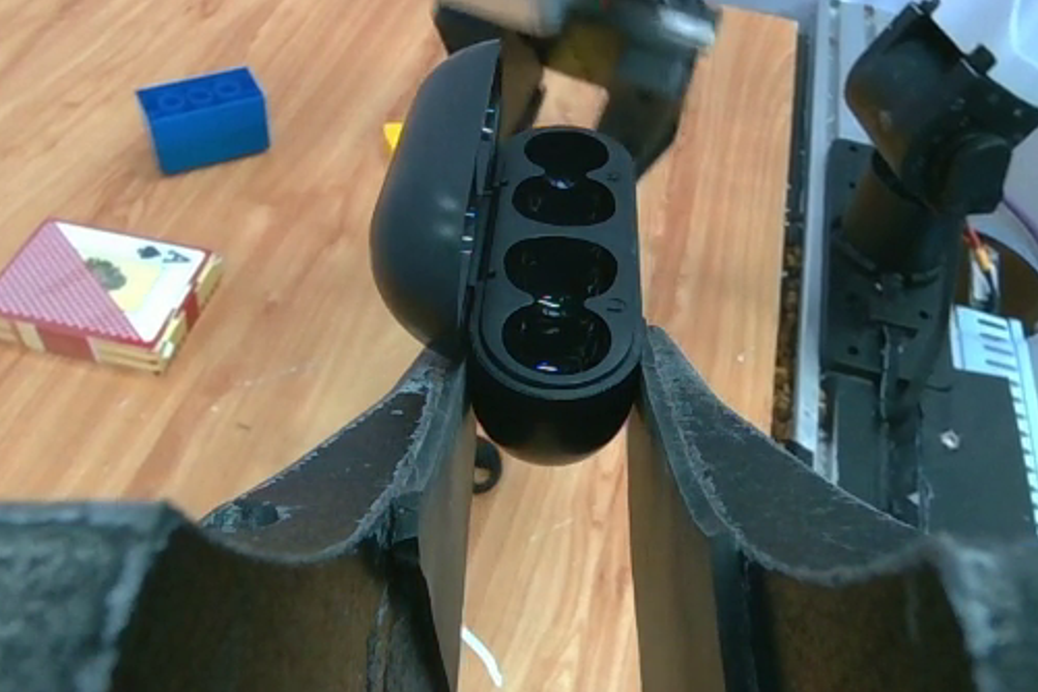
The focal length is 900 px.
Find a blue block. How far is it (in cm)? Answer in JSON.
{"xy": [204, 108], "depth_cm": 49.9}
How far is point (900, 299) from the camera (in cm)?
50.9
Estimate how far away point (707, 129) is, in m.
0.615
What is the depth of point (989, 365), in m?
0.492
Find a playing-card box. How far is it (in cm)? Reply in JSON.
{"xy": [100, 291], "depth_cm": 42.6}
